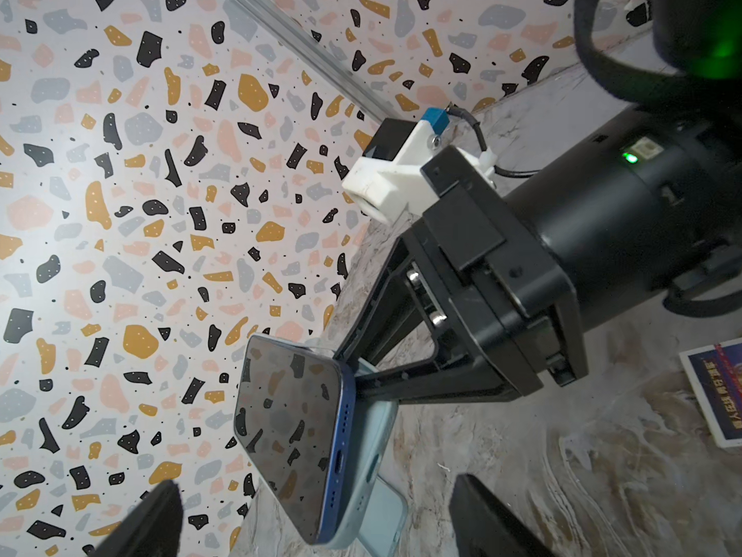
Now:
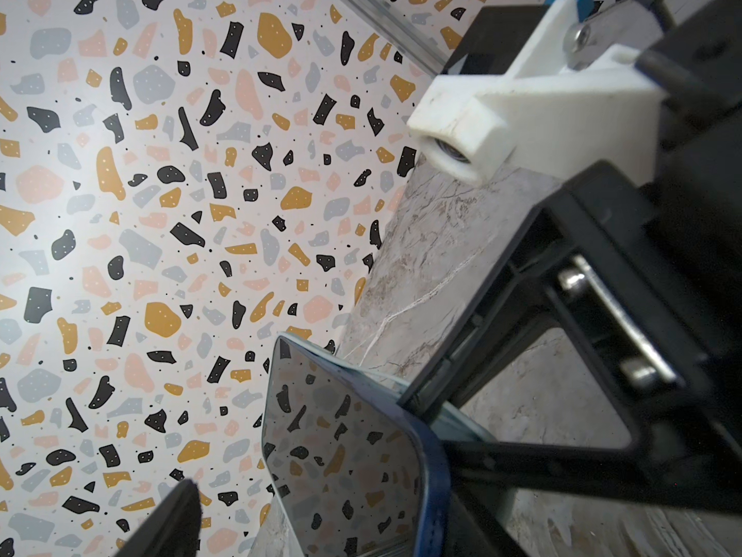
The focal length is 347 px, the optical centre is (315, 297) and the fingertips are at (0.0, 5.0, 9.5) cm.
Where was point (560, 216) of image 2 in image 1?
[407, 241]
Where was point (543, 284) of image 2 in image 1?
[403, 279]
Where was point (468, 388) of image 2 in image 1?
[376, 352]
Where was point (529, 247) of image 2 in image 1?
[397, 259]
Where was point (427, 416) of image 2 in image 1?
[350, 365]
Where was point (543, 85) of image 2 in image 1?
[411, 170]
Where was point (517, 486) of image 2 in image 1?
[393, 396]
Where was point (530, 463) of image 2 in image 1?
[395, 376]
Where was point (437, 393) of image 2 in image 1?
[353, 349]
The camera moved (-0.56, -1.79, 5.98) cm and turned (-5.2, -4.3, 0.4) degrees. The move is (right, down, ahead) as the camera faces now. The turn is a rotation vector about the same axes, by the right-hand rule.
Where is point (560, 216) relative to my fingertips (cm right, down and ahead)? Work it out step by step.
In image 1: (407, 241)
Lens distortion: small
Corrected for the turn = (407, 241) rotated by (5.2, 4.3, -0.4) degrees = (437, 206)
Parallax in x = 437 - 560 = -123 px
Pixels from centre = 437 - 315 = 122 px
Depth = (focal length * move right - pixels from centre * move ahead) / parallax = (347 * (-0.56) - 122 * 5.98) / (-123) = (-194.32 - 729.56) / (-123) = -923.88 / (-123) = 7.5 cm
Right of the camera = (x - centre x) * depth / focal length = (560 - 315) * 7.5 / 347 = 5.3 cm
Down from the camera = (y - centre y) * depth / focal length = (216 - 297) * 7.5 / 347 = -1.8 cm
Offset = (right, down, depth) - fingertips = (5.3, -1.8, 7.5) - (0.0, 5.0, 9.5) = (5.3, -6.8, -2.0) cm
Between the fingers? no
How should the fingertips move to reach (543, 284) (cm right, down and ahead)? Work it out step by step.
In image 1: (403, 279)
Lens distortion: small
Corrected for the turn = (403, 279) rotated by (5.2, 4.3, -0.4) degrees = (432, 246)
Parallax in x = 432 - 543 = -111 px
Pixels from centre = 432 - 315 = 117 px
Depth = (focal length * move right - pixels from centre * move ahead) / parallax = (347 * (-0.56) - 117 * 5.98) / (-111) = (-194.32 - 699.66) / (-111) = -893.98 / (-111) = 8.1 cm
Right of the camera = (x - centre x) * depth / focal length = (543 - 315) * 8.1 / 347 = 5.3 cm
Down from the camera = (y - centre y) * depth / focal length = (284 - 297) * 8.1 / 347 = -0.3 cm
Offset = (right, down, depth) - fingertips = (5.3, -0.3, 8.1) - (0.0, 5.0, 9.5) = (5.3, -5.3, -1.4) cm
Between the fingers? no
